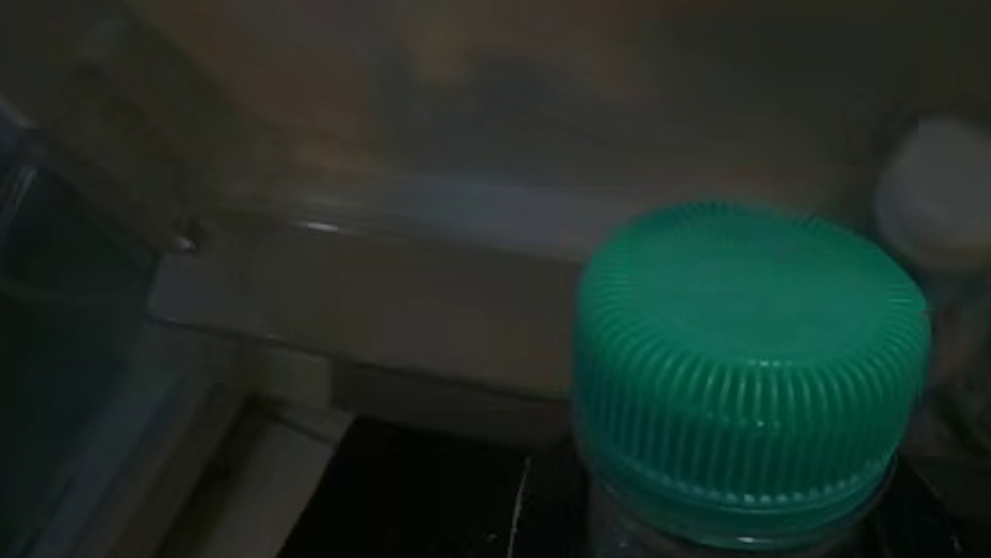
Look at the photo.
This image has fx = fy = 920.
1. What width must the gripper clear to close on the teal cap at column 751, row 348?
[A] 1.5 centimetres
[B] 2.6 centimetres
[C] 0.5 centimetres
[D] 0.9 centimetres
B
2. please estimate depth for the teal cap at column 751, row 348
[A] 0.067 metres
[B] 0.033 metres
A
